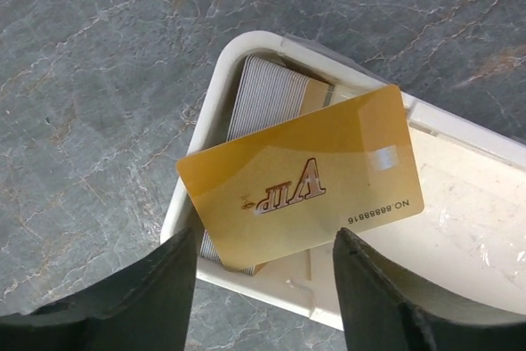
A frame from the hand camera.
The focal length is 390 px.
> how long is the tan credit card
8.4 centimeters.
